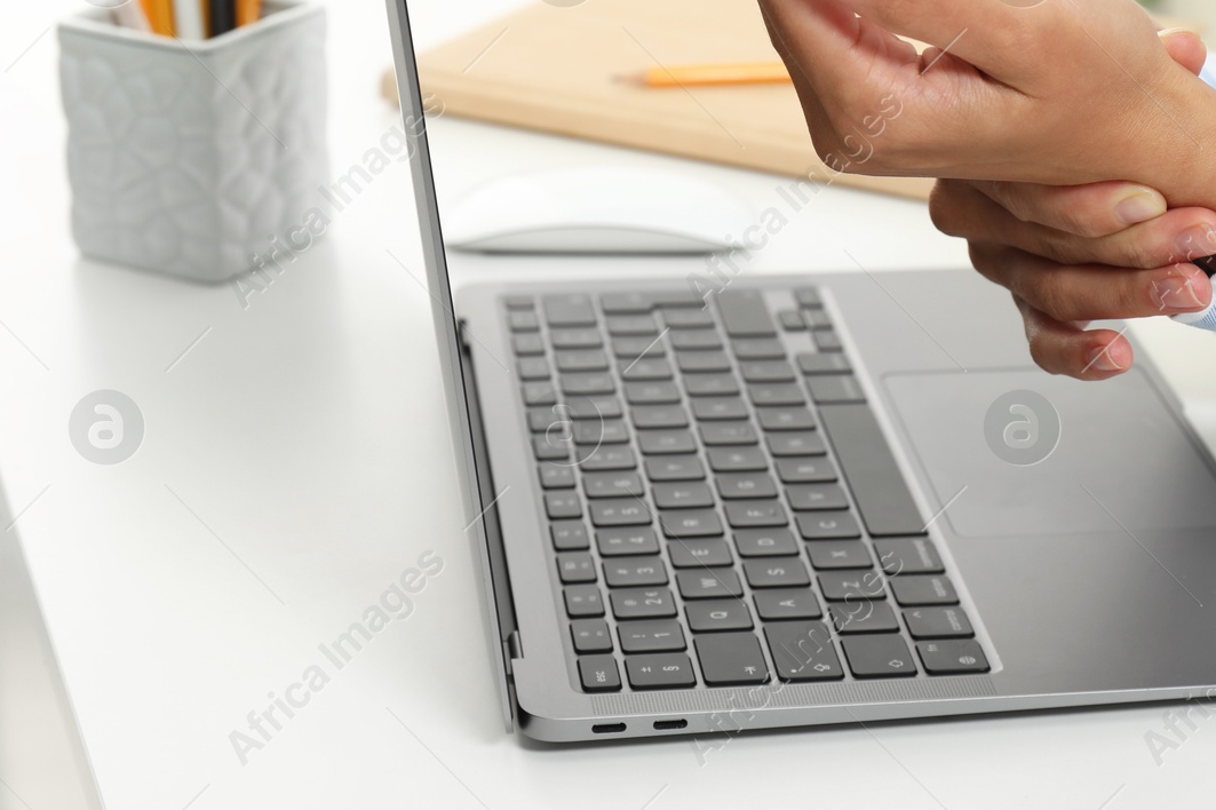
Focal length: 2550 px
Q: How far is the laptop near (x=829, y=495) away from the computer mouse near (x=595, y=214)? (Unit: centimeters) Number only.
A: 20.3
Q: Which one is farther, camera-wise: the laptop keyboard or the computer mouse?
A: computer mouse
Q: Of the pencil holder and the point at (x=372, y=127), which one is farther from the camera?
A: point at (x=372, y=127)
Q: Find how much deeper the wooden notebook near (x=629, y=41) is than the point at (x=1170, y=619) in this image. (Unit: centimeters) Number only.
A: 35.6
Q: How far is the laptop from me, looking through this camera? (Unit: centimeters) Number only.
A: 77.4
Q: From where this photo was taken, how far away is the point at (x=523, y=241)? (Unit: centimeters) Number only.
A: 94.1
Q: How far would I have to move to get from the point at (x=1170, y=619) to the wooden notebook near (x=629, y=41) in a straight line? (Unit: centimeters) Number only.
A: 44.1
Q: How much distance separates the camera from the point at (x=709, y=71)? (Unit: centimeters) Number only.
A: 105.6
